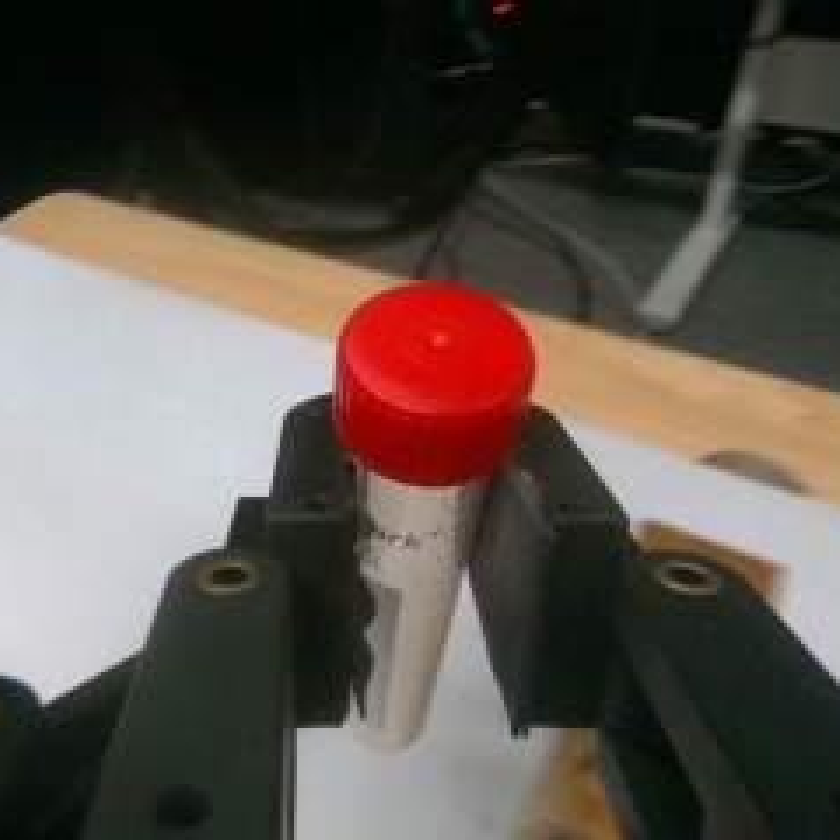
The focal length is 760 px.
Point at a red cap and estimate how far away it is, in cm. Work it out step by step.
Position in the image: (435, 376)
Edge pixels: (426, 485), (441, 286)
Size in pixels = √((441 - 426)² + (485 - 286)²) = 200 px
True size ≈ 2.0 cm
Distance = focal length × true size / size in pixels = 760 × 2.0 / 200 = 7.6 cm
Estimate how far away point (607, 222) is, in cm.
168.6
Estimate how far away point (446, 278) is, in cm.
158.0
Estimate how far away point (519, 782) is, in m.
0.237
